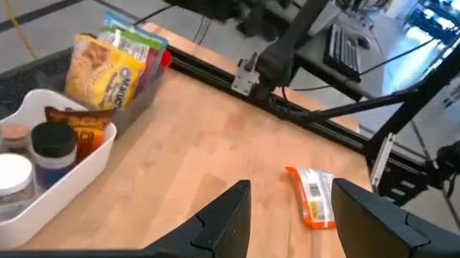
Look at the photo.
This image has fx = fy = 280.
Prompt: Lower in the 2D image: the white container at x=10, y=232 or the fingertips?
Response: The white container at x=10, y=232

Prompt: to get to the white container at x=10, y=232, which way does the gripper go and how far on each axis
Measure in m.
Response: Left 0.289 m; down 0.146 m; forward 0.154 m

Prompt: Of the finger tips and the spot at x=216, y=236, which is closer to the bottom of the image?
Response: The spot at x=216, y=236

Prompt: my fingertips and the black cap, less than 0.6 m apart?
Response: Yes

